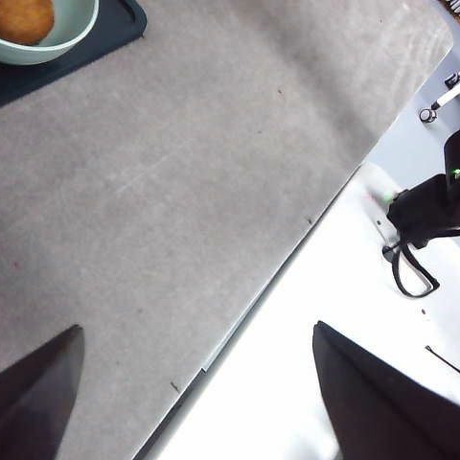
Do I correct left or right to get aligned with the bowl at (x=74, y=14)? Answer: left
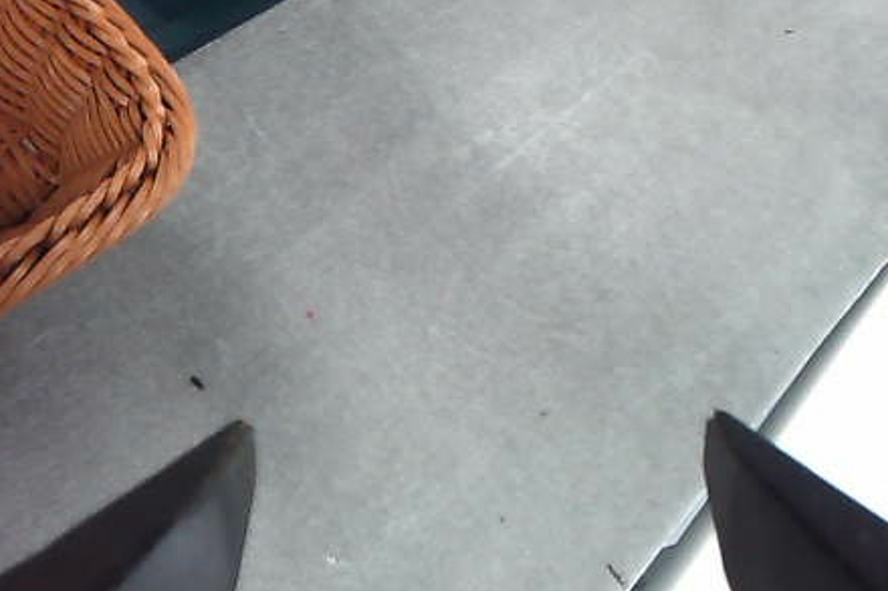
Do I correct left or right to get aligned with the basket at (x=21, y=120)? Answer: left
